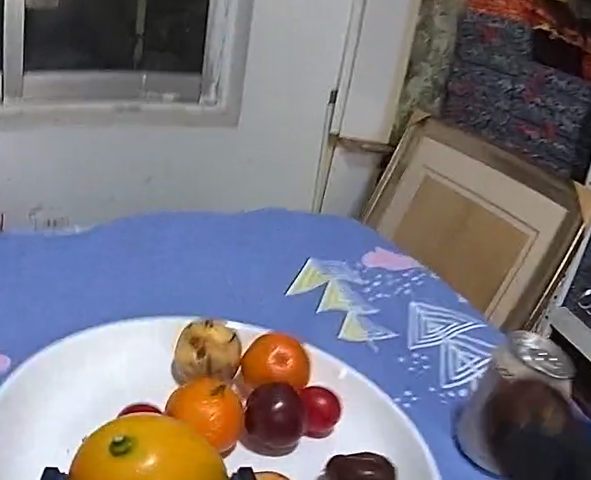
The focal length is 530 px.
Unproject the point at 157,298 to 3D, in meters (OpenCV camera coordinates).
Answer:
(-0.118, 0.050, 0.442)

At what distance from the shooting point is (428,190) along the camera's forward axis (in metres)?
1.481

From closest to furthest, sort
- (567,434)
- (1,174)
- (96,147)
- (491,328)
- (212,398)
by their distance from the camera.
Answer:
1. (567,434)
2. (212,398)
3. (491,328)
4. (1,174)
5. (96,147)

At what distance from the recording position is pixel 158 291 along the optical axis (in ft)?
1.483

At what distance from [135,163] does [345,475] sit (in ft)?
3.890

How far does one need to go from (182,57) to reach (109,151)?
1.171ft

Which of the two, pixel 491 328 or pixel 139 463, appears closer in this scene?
pixel 139 463

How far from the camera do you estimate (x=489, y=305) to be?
1.233 metres

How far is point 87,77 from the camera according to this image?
1282mm

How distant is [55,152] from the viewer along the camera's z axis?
1207mm

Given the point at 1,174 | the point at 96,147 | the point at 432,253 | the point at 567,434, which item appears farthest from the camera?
the point at 432,253

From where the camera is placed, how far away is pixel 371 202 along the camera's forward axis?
1.604 m

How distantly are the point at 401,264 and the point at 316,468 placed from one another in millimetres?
348

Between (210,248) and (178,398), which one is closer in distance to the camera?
(178,398)

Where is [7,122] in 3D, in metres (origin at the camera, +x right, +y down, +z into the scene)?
(-0.667, -0.314, 1.131)

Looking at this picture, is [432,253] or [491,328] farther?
[432,253]

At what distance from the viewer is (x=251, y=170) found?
1510 mm

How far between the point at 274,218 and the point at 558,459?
54.5 centimetres

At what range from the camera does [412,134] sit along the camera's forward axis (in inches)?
61.87

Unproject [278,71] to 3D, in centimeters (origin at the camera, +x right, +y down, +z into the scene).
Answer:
(-2.5, -46.8, 142.9)

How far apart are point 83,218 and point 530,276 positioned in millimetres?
1123

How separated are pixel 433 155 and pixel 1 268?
4.230ft

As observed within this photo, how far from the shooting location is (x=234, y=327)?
37.6cm
